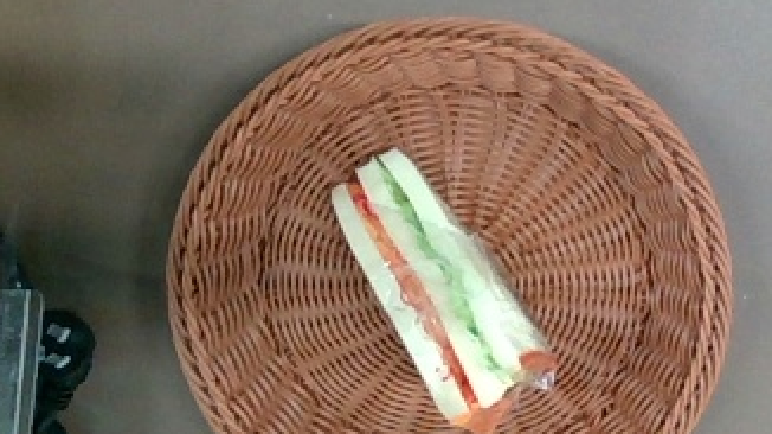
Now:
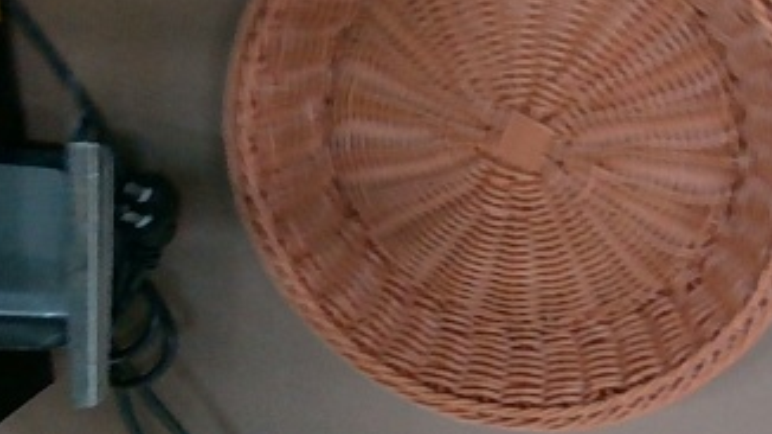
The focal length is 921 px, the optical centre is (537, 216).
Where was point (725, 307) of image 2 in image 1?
[641, 430]
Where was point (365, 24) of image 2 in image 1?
[304, 173]
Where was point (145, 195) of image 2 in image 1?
[64, 335]
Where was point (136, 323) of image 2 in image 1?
out of view
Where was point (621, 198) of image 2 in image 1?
[543, 332]
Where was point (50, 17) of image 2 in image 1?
out of view
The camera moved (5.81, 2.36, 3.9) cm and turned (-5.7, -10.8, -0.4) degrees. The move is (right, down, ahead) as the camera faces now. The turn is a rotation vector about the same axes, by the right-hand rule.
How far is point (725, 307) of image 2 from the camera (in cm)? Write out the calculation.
In image 1: (641, 430)
Lens distortion: small
Without the rotation = (641, 430) rotated by (5.7, 10.8, 0.4) degrees = (818, 343)
Shift in x = 818 - 725 = 93 px
Pixels from centre = 818 - 537 = 281 px
Depth = (focal length * move right - pixels from centre * move ahead) / shift = (921 * 5.81 - 281 * 3.9) / 93 = (5351.01 - 1095.9) / 93 = 4255.11 / 93 = 45.8 cm
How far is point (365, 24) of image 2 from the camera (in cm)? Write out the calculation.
In image 1: (304, 173)
Lens distortion: small
Without the rotation = (304, 173) rotated by (5.7, 10.8, 0.4) degrees = (482, 82)
Shift in x = 482 - 365 = 117 px
Pixels from centre = 482 - 537 = -55 px
Depth = (focal length * move right - pixels from centre * move ahead) / shift = (921 * 5.81 - (-55) * 3.9) / 117 = (5351.01 - (-214.5)) / 117 = 5565.51 / 117 = 47.6 cm
